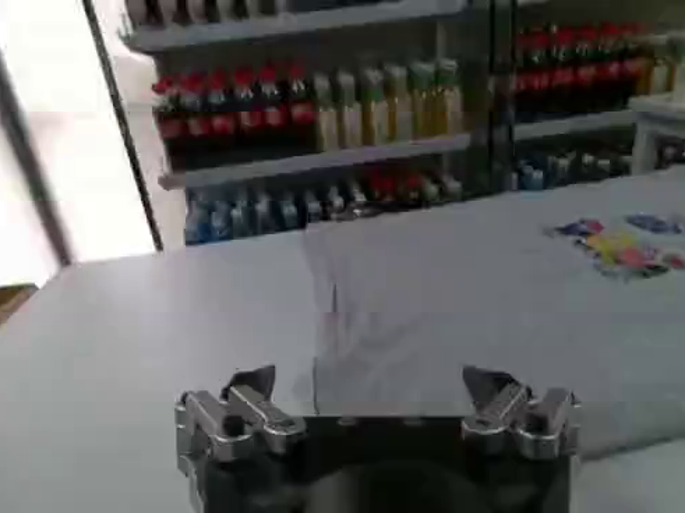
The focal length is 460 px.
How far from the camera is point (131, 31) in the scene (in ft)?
3.871

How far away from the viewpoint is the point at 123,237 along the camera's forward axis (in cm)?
202.4

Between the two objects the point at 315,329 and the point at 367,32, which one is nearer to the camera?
the point at 315,329

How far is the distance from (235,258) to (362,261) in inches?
6.01

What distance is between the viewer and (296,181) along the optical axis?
156.0 cm

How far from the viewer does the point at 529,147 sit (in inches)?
61.52

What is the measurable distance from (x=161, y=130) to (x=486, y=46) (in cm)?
88.0

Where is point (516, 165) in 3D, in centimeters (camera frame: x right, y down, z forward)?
(57.4, -30.1, 151.6)

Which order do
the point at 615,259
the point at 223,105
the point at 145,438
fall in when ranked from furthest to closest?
1. the point at 223,105
2. the point at 615,259
3. the point at 145,438

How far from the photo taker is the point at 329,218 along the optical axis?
1.394 meters

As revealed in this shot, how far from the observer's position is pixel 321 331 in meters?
0.377

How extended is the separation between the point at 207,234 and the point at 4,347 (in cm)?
98.5

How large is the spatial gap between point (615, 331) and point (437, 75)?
3.670 ft

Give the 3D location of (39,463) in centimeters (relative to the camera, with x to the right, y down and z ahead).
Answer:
(-18.6, 12.7, 27.9)

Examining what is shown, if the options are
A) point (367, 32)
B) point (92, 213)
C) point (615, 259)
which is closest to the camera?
point (615, 259)

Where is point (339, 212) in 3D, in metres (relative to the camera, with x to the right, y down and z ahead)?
(-0.009, -0.131, 1.379)

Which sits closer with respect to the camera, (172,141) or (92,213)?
(172,141)

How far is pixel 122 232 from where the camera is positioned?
6.601 ft

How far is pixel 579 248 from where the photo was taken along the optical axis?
459 millimetres

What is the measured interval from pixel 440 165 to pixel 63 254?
5.338 ft

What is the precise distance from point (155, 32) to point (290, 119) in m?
0.393

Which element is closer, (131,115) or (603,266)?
(603,266)

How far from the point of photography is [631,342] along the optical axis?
0.321 metres
